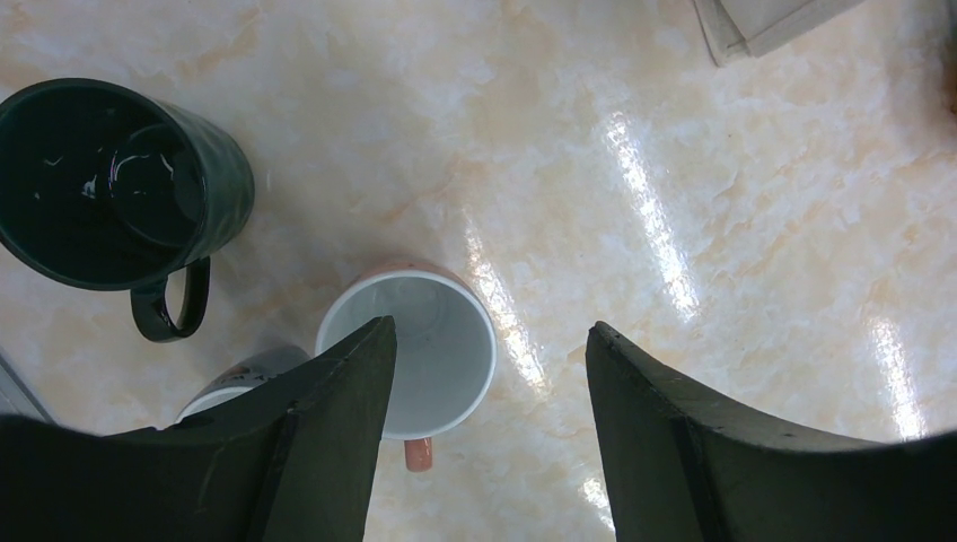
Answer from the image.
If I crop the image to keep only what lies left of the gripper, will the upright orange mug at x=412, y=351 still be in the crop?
yes
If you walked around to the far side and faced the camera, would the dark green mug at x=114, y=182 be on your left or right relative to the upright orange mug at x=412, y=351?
right
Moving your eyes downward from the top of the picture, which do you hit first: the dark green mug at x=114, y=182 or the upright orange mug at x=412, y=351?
the dark green mug
